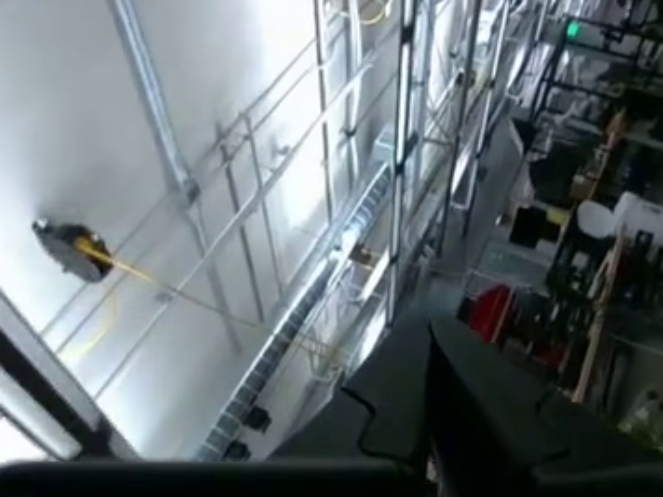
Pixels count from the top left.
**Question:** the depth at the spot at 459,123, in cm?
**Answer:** 523.0 cm

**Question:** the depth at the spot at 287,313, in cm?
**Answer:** 493.4 cm

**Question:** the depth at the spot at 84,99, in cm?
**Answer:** 253.1 cm

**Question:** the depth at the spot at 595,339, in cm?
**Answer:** 266.8 cm

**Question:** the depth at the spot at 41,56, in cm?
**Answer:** 228.9 cm

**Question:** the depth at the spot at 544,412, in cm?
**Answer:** 6.6 cm

